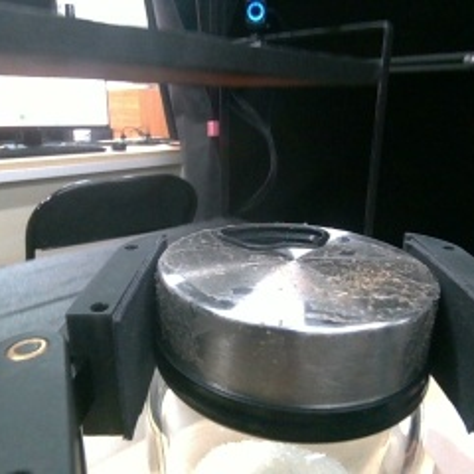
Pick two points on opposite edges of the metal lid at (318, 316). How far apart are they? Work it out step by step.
True size ≈ 4.9 cm
Edge pixels: (160, 316), (433, 316)
Size in the image = 433 - 160 = 273 px
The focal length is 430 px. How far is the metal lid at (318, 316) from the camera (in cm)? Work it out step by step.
Distance = focal length · true size / size in the image = 430 · 4.9 / 273 = 7.7 cm
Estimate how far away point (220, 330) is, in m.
0.07
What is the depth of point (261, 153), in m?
1.69
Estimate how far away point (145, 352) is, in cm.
8.5
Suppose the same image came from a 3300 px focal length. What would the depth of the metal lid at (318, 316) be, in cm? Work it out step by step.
Distance = focal length · true size / size in the image = 3300 · 4.9 / 273 = 59.2 cm
